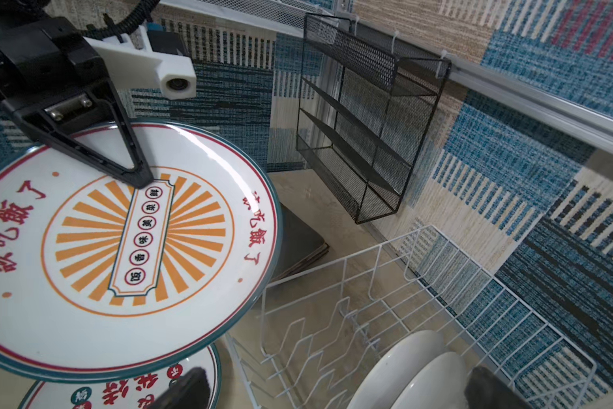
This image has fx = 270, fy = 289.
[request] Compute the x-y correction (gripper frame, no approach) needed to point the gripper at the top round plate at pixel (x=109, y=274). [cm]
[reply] 16.0 cm to the left and 2.1 cm down
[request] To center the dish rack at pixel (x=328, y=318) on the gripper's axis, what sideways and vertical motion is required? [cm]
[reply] 1.5 cm to the left and 25.6 cm down
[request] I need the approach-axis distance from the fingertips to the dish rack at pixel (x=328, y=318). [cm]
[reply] 30.4 cm
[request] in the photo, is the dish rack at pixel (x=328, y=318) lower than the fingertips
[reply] no
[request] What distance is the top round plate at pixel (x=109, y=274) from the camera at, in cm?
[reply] 18.8 cm
